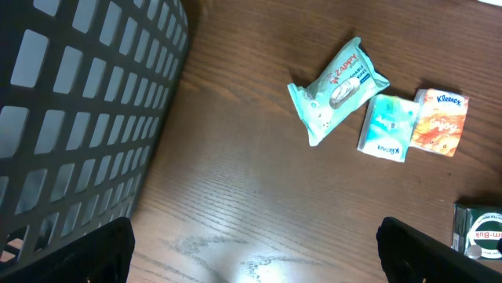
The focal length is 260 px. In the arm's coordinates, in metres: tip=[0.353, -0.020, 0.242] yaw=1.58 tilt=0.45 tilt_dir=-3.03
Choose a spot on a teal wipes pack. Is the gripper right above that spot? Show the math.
Teal wipes pack: pixel (349, 82)
Where the gripper would land: (261, 165)
Gap right in the image: about 0.102 m
Gap up in the image: about 0.103 m
Image right, in the arm's axes = (cos(yaw), sin(yaw)) = (cos(1.58), sin(1.58)) = (-0.009, 1.000)
Image up, in the arm's axes = (-sin(yaw), cos(yaw)) = (-1.000, -0.009)
Move = gap right * image right + gap up * image up = 0.102 * (-0.009, 1.000) + 0.103 * (-1.000, -0.009) = (-0.104, 0.101) m
Target = tip + move = (0.353, -0.020) + (-0.104, 0.101) = (0.249, 0.081) m
Distance to move = sqrt((-0.104)^2 + 0.101^2) = 0.145 m
Lined up (within 0.02 m)? 0.145 >= 0.02, so no
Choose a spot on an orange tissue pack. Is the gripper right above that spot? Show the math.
Orange tissue pack: pixel (443, 113)
Where the gripper would land: (261, 165)
Gap right in the image: about 0.214 m
Gap up in the image: about 0.069 m
Image right, in the arm's axes = (cos(yaw), sin(yaw)) = (cos(1.58), sin(1.58)) = (-0.009, 1.000)
Image up, in the arm's axes = (-sin(yaw), cos(yaw)) = (-1.000, -0.009)
Move = gap right * image right + gap up * image up = 0.214 * (-0.009, 1.000) + 0.069 * (-1.000, -0.009) = (-0.071, 0.213) m
Target = tip + move = (0.353, -0.020) + (-0.071, 0.213) = (0.282, 0.193) m
Distance to move = sqrt((-0.071)^2 + 0.213^2) = 0.225 m
Lined up (within 0.02 m)? 0.225 >= 0.02, so no
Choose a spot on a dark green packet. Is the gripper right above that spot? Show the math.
Dark green packet: pixel (478, 218)
Where the gripper would land: (261, 165)
Gap right in the image: about 0.262 m
Gap up in the image: about -0.056 m
Image right, in the arm's axes = (cos(yaw), sin(yaw)) = (cos(1.58), sin(1.58)) = (-0.009, 1.000)
Image up, in the arm's axes = (-sin(yaw), cos(yaw)) = (-1.000, -0.009)
Move = gap right * image right + gap up * image up = 0.262 * (-0.009, 1.000) + (-0.056) * (-1.000, -0.009) = (0.054, 0.263) m
Target = tip + move = (0.353, -0.020) + (0.054, 0.263) = (0.407, 0.243) m
Distance to move = sqrt(0.054^2 + 0.263^2) = 0.268 m
Lined up (within 0.02 m)? 0.268 >= 0.02, so no
